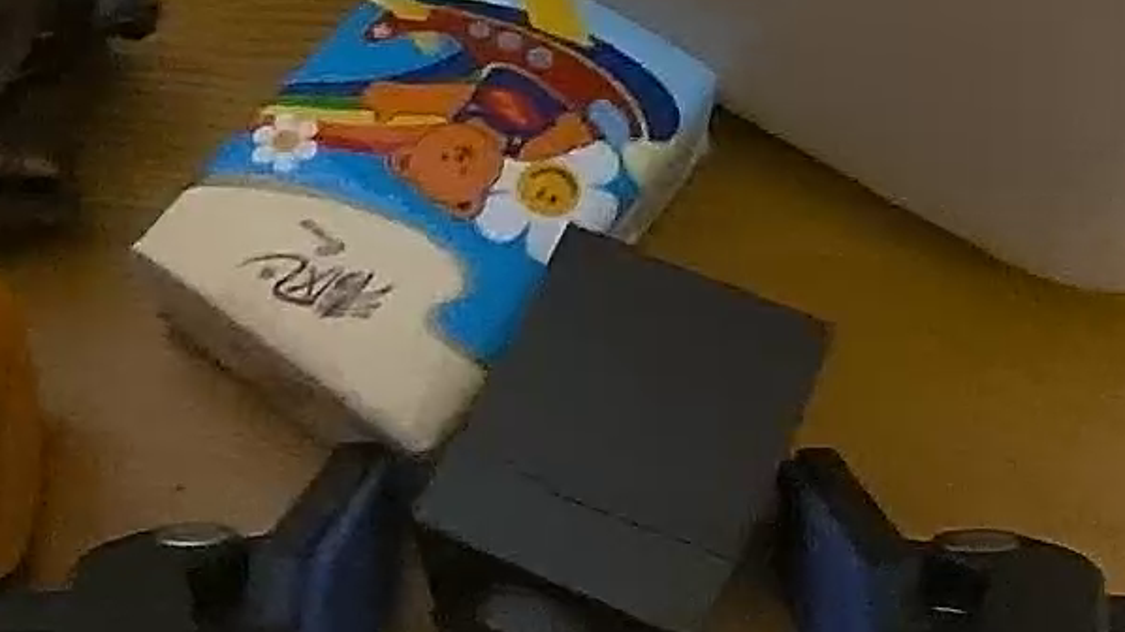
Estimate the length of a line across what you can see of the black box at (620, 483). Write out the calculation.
Actual size ~ 2.9 cm
Edges: (461, 422), (761, 538)
Size in the image = sqrt((761 - 461)**2 + (538 - 422)**2) = 322 px
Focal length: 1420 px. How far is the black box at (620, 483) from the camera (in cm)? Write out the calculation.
Distance = focal length * actual size / size in the image = 1420 * 2.9 / 322 = 12.8 cm
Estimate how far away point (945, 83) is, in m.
0.16
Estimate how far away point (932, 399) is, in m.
0.19
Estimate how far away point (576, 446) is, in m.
0.13
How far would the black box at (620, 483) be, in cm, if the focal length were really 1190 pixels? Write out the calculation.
Distance = focal length * actual size / size in the image = 1190 * 2.9 / 322 = 10.7 cm
